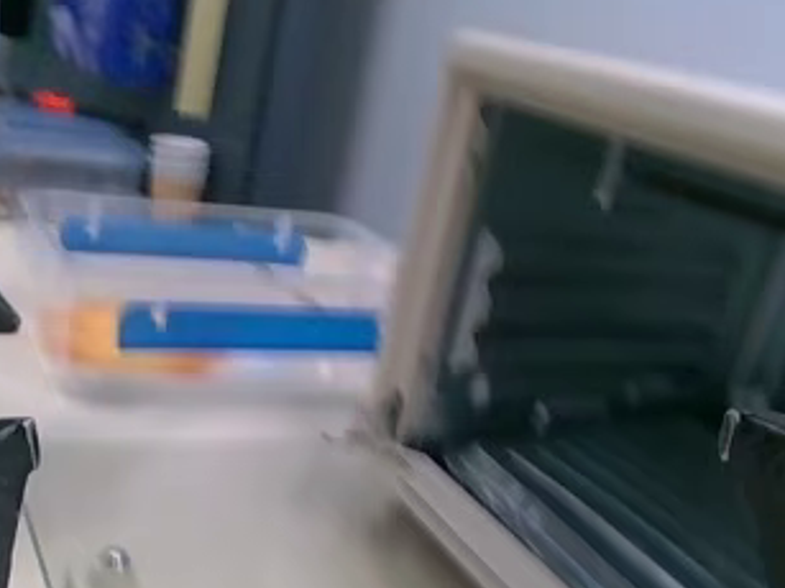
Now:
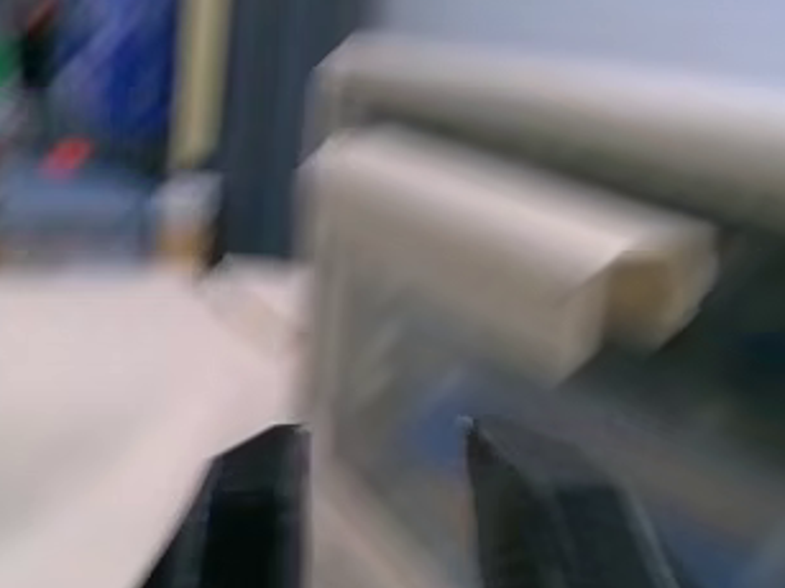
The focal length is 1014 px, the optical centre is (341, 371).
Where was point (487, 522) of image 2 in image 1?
on the gripper
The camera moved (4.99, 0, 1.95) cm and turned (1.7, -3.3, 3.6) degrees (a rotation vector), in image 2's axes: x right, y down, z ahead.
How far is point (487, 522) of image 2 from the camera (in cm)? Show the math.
Same point in image 1: it moves with the camera, so can't triangulate
Depth ≈ 8.3 cm
